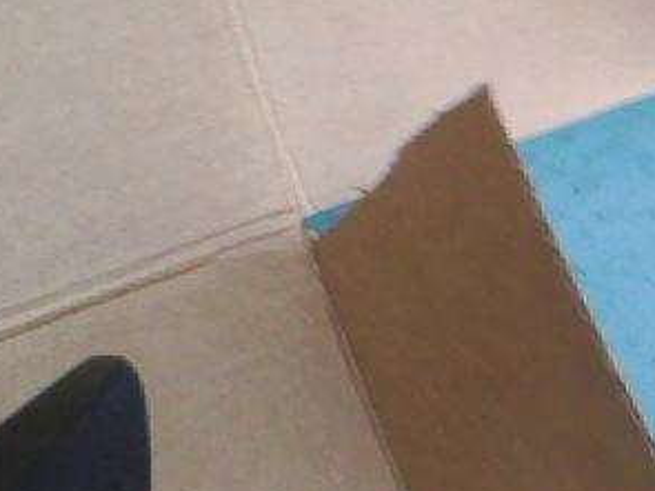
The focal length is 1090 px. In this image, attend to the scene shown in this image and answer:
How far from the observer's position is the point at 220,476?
23.9 cm

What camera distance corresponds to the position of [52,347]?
23.9 cm

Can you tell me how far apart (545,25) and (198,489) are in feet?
0.441

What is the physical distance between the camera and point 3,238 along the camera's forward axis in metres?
0.240

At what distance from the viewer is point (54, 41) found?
245 millimetres

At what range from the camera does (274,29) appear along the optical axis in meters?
0.252

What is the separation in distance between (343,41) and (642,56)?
3.06 inches

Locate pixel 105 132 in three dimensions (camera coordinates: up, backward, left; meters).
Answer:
(0.025, -0.245, 0.048)

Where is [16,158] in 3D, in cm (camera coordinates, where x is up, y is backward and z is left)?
(1.9, -24.1, 6.5)

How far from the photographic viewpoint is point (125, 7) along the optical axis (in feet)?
0.811

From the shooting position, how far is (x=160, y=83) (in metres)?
0.246

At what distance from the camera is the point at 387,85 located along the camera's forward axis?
256mm

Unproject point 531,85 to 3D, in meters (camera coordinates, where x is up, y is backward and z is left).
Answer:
(0.039, -0.263, -0.050)

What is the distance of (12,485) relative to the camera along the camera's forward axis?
9.5 centimetres

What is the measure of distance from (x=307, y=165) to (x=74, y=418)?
151 mm
